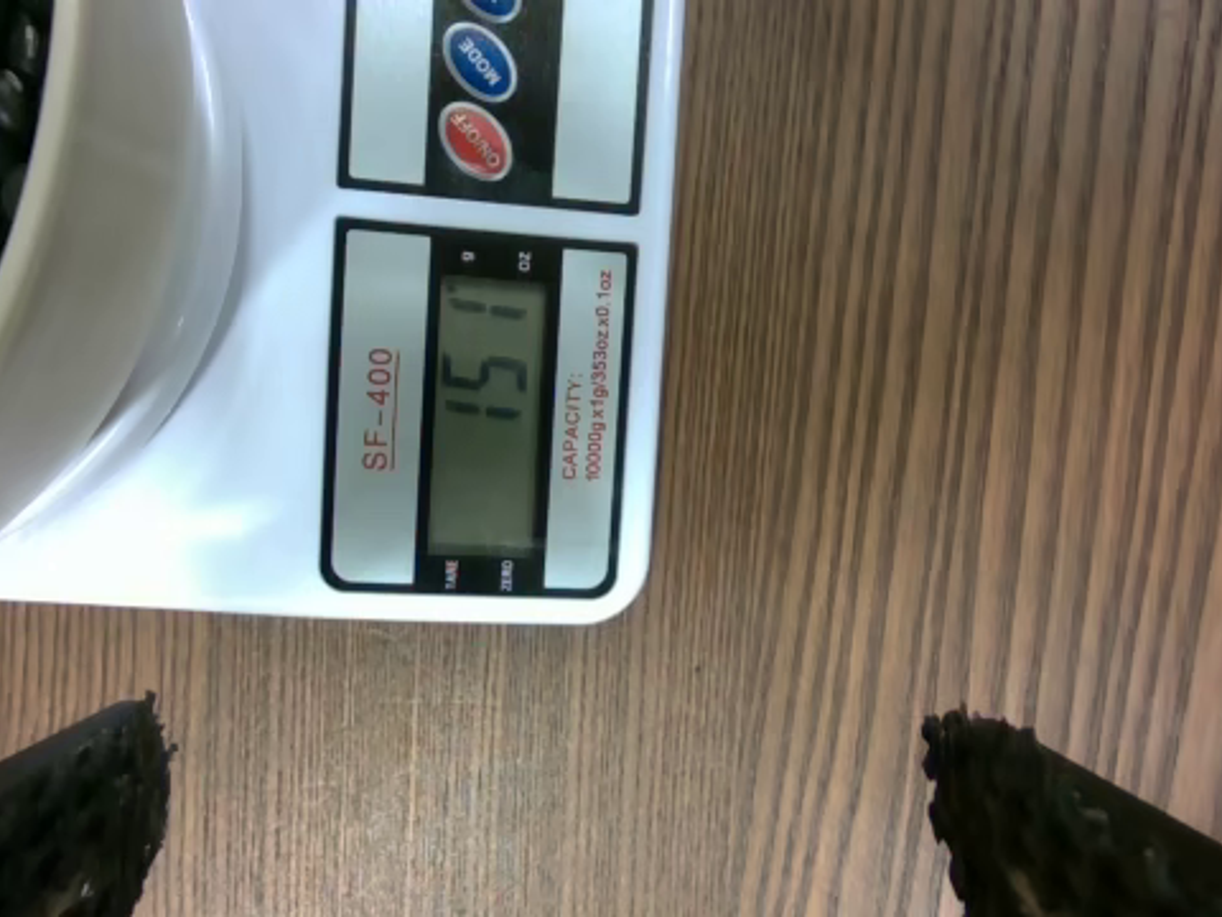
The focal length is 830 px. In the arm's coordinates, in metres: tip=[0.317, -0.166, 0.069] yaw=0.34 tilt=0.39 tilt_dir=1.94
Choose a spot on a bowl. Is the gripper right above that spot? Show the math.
Bowl: at (82, 332)
Spot straight below the gripper: (569, 614)
Gap right in the picture ≈ -0.053 m
Gap up in the picture ≈ 0.047 m
Picture right, in the arm's axes = (cos(yaw), sin(yaw)) = (cos(0.34), sin(0.34)) = (0.943, 0.333)
Picture up, in the arm's axes = (-sin(yaw), cos(yaw)) = (-0.333, 0.943)
Move = gap right × picture right + gap up × picture up = -0.053 × (0.943, 0.333) + 0.047 × (-0.333, 0.943) = (-0.066, 0.027) m
Target = tip + move = (0.317, -0.166) + (-0.066, 0.027) = (0.251, -0.139) m
Distance to move = √((-0.066)² + 0.027²) = 0.071 m
Lined up (within 0.02 m)? 0.071 ≥ 0.02, so no
